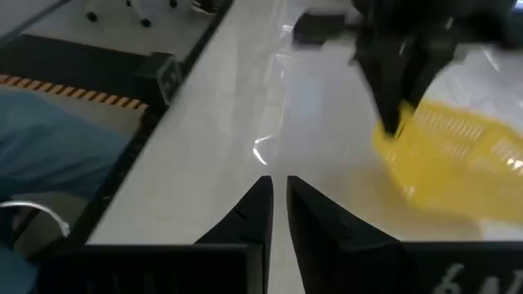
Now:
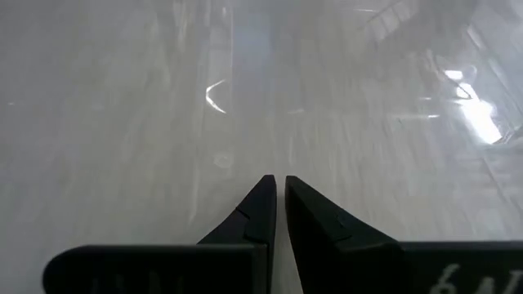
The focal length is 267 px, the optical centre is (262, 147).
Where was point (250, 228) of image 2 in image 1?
on the gripper
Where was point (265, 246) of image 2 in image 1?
on the gripper
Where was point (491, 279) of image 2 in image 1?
on the gripper
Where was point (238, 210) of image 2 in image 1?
on the gripper
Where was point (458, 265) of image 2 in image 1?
on the gripper
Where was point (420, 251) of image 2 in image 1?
on the gripper
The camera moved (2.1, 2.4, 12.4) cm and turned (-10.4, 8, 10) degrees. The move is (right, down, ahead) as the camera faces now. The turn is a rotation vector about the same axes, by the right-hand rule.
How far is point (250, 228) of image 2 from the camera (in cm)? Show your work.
Same point in image 1: it moves with the camera, so can't triangulate
Depth ≈ 6.4 cm
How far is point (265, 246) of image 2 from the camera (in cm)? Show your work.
Same point in image 1: it moves with the camera, so can't triangulate
Depth ≈ 5.8 cm
